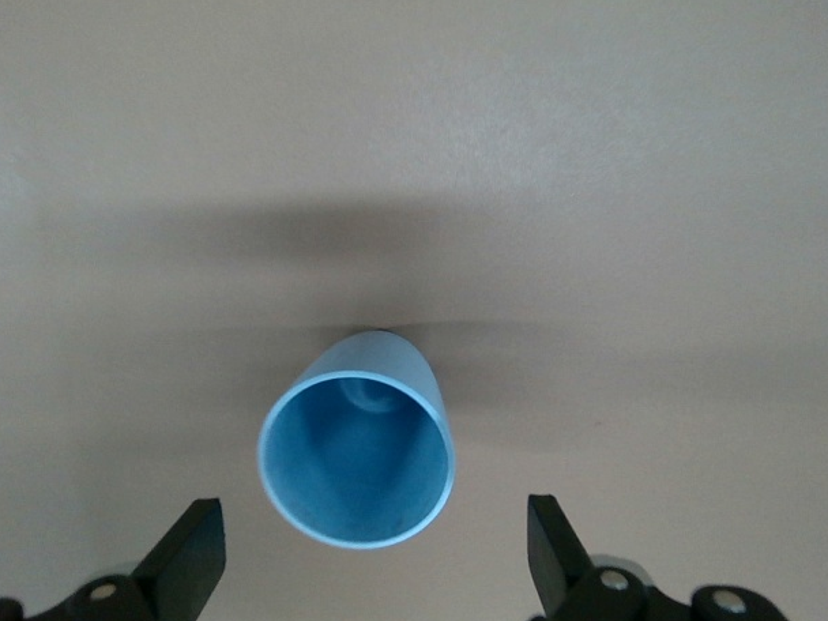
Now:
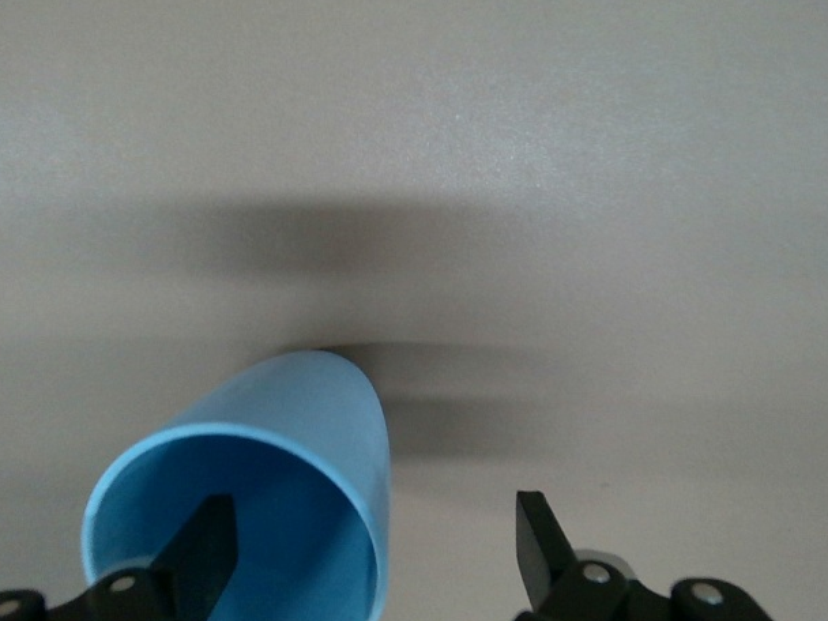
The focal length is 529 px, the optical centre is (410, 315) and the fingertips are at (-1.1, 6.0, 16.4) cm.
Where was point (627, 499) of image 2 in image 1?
[615, 433]
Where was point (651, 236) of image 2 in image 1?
[634, 222]
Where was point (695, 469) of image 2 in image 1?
[669, 407]
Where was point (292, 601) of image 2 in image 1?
[382, 498]
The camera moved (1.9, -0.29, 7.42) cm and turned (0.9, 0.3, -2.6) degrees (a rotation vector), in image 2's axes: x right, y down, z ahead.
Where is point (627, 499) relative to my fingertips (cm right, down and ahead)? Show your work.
Match in image 1: (615, 433)
Lens distortion: small
With the camera's turn undone = (615, 433) rotated by (-0.9, -0.3, 2.6) degrees = (607, 451)
Disparity in y = 451 - 499 = -48 px
Pixels from centre = 451 - 315 = 136 px
Depth = (focal length × move down - pixels from centre × move ahead) / disparity = (529 × (-0.29) - 136 × 7.42) / (-48) = (-153.41 - 1009.12) / (-48) = -1162.53 / (-48) = 24.2 cm
Right of the camera = (x - centre x) × depth / focal length = (627 - 410) × 24.2 / 529 = 9.9 cm
Down from the camera = (y - centre y) × depth / focal length = (499 - 315) × 24.2 / 529 = 8.4 cm
From the fingertips = (right, down, depth) - fingertips = (9.9, 8.4, 24.2) - (-1.1, 6.0, 16.4) = (11.0, 2.4, 7.8) cm
Between the fingers? no
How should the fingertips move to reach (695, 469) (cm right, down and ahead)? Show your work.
Match in image 1: (669, 407)
Lens distortion: small
With the camera's turn undone = (669, 407) rotated by (-0.9, -0.3, 2.6) degrees = (662, 427)
Disparity in y = 427 - 469 = -42 px
Pixels from centre = 427 - 315 = 112 px
Depth = (focal length × move down - pixels from centre × move ahead) / disparity = (529 × (-0.29) - 112 × 7.42) / (-42) = (-153.41 - 831.04) / (-42) = -984.45 / (-42) = 23.4 cm
Right of the camera = (x - centre x) × depth / focal length = (695 - 410) × 23.4 / 529 = 12.6 cm
Down from the camera = (y - centre y) × depth / focal length = (469 - 315) × 23.4 / 529 = 6.8 cm
From the fingertips = (right, down, depth) - fingertips = (12.6, 6.8, 23.4) - (-1.1, 6.0, 16.4) = (13.7, 0.8, 7.0) cm
Between the fingers? no
